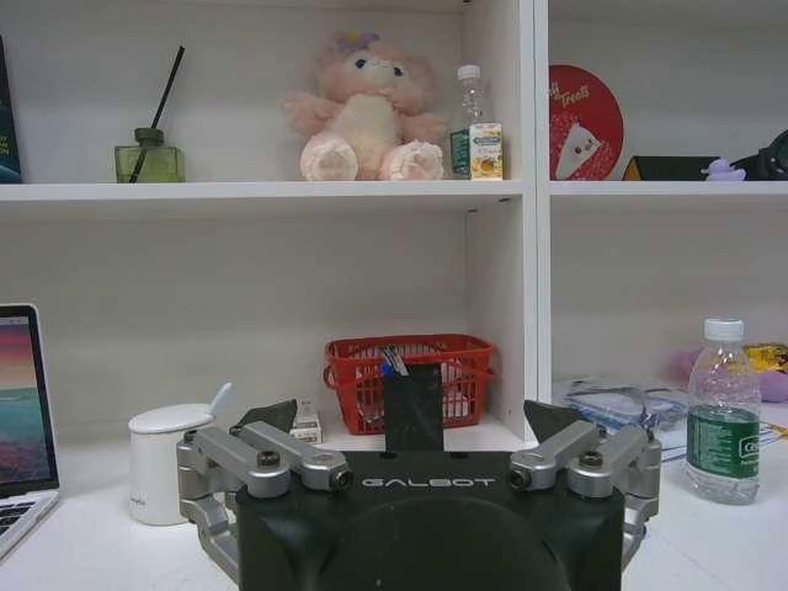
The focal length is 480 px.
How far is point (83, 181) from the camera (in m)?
0.747
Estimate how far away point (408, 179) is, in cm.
62.9
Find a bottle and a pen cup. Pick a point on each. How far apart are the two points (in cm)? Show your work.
Bottle: pixel (722, 419), depth: about 45.9 cm
Pen cup: pixel (414, 406), depth: about 57.3 cm
Offset in the image plane: about 29.0 cm
Depth offset = 57.3 - 45.9 = 11.4 cm
Straight-line distance = sqrt(offset in the image plane^2 + depth offset^2) = sqrt(29.0^2 + 11.4^2) = 31.2 cm
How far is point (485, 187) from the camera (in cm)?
61.0
